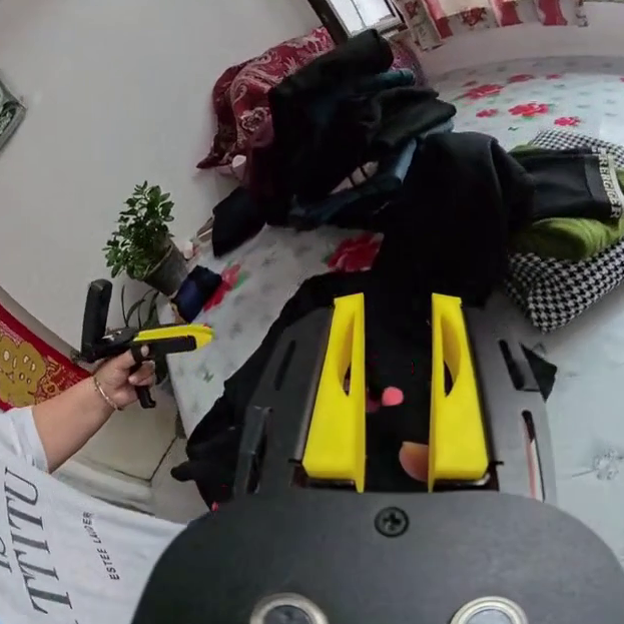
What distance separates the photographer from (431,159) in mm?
424

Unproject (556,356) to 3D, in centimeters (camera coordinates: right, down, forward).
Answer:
(39.0, 7.7, 33.4)

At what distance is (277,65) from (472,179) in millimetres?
1852

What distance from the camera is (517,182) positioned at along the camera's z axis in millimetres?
334

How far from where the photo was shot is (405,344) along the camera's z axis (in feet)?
1.574

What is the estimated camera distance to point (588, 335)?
12.20 inches

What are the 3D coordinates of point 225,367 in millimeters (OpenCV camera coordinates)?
(-279, 173, 886)

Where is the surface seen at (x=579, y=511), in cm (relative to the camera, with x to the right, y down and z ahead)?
(33.4, 28.1, 19.9)

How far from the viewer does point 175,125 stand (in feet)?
5.506

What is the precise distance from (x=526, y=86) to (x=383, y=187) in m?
1.269

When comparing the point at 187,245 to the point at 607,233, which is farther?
the point at 187,245

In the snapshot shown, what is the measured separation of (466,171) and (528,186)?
107 mm

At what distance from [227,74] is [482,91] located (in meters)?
1.768

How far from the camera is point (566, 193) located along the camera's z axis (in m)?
0.298

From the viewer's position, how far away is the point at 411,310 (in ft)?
1.730

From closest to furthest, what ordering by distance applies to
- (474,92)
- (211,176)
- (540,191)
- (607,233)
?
1. (607,233)
2. (540,191)
3. (474,92)
4. (211,176)

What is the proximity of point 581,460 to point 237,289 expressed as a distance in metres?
1.179

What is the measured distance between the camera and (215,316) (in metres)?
1.144

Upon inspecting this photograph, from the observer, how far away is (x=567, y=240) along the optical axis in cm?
27.1

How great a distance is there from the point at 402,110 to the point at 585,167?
455 mm

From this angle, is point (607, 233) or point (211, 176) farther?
point (211, 176)

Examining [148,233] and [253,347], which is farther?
[148,233]

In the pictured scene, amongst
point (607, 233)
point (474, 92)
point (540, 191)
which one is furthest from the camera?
point (474, 92)
